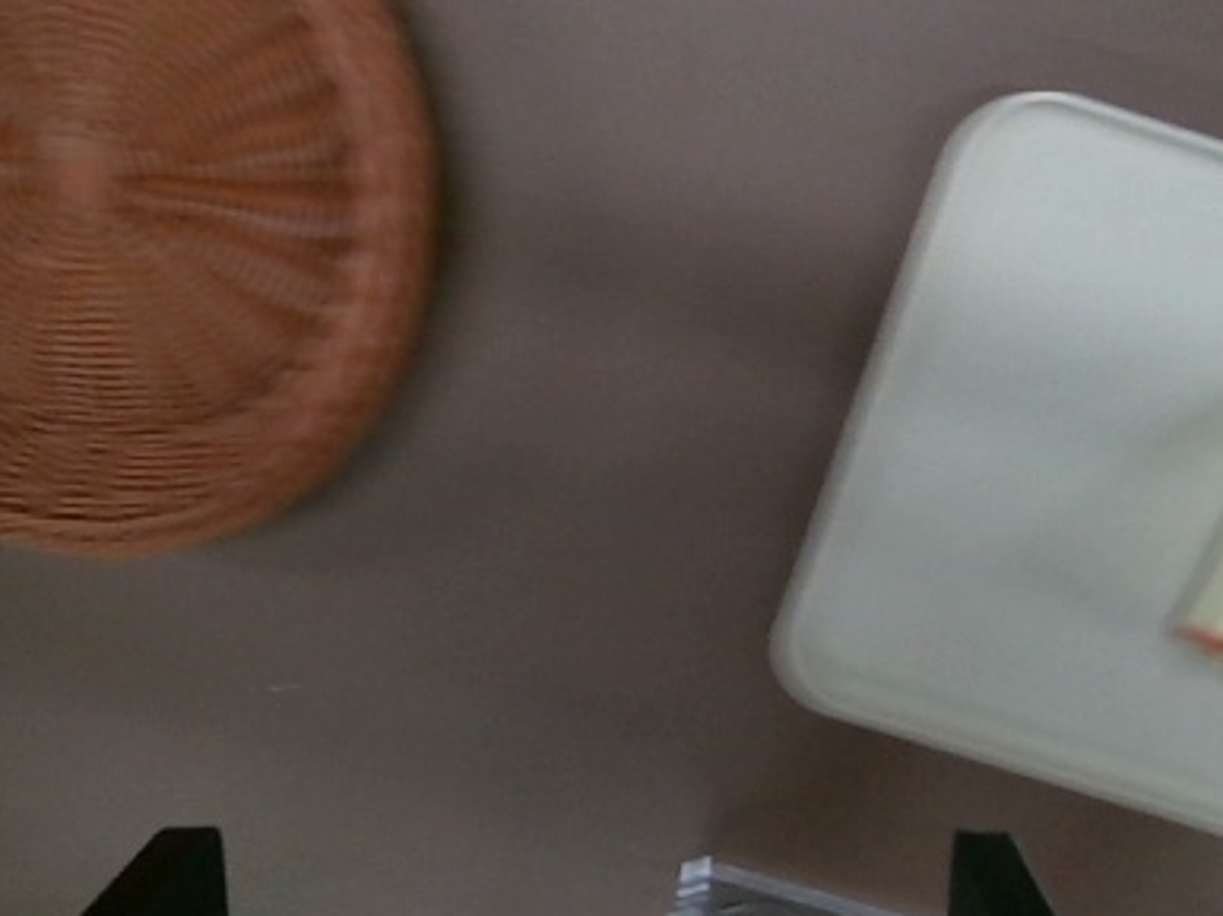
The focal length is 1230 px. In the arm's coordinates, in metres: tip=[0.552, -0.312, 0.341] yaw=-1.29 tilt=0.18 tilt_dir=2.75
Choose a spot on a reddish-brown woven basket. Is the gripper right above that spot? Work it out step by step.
Reddish-brown woven basket: at (52, 150)
Where the gripper would land: (752, 321)
Offset right in the image ≈ -0.272 m
Offset up in the image ≈ 0.067 m
Image right, in the arm's axes = (cos(yaw), sin(yaw)) = (cos(-1.29), sin(-1.29)) = (0.277, -0.961)
Image up, in the arm's axes = (-sin(yaw), cos(yaw)) = (0.961, 0.277)
Move = offset right × image right + offset up × image up = -0.272 × (0.277, -0.961) + 0.067 × (0.961, 0.277) = (-0.011, 0.280) m
New position = tip + move = (0.552, -0.312) + (-0.011, 0.280) = (0.541, -0.032) m
Length of the move = √((-0.011)² + 0.280²) = 0.280 m
Lined up (within 0.02 m)? 0.280 ≥ 0.02, so no
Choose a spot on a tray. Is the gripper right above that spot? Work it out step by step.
Tray: at (1129, 290)
Where the gripper would land: (752, 321)
Offset right in the image ≈ 0.142 m
Offset up in the image ≈ 0.014 m
Image right, in the arm's axes = (cos(yaw), sin(yaw)) = (cos(-1.29), sin(-1.29)) = (0.277, -0.961)
Image up, in the arm's axes = (-sin(yaw), cos(yaw)) = (0.961, 0.277)
Move = offset right × image right + offset up × image up = 0.142 × (0.277, -0.961) + 0.014 × (0.961, 0.277) = (0.053, -0.133) m
New position = tip + move = (0.552, -0.312) + (0.053, -0.133) = (0.605, -0.445) m
Length of the move = √(0.053² + (-0.133)²) = 0.143 m
Lined up (within 0.02 m)? 0.143 ≥ 0.02, so no
